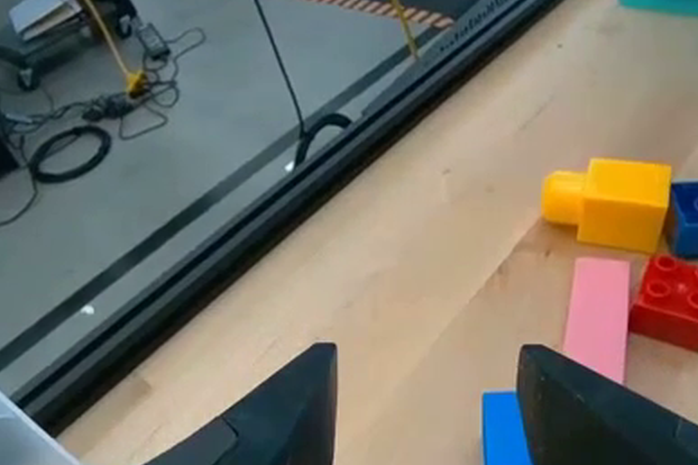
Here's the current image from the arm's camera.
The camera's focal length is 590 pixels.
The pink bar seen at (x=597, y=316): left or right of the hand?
right

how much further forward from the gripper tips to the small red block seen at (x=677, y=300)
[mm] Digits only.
130

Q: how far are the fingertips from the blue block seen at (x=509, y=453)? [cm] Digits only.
10.2

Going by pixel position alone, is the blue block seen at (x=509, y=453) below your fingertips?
yes

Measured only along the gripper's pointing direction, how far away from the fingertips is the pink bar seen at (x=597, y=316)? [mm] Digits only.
131

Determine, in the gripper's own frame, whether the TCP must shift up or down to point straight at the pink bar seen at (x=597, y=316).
down

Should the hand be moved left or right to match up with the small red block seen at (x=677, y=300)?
right

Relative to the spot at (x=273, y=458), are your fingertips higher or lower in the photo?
higher

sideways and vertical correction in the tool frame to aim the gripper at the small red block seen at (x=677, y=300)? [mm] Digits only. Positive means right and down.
(117, 37)

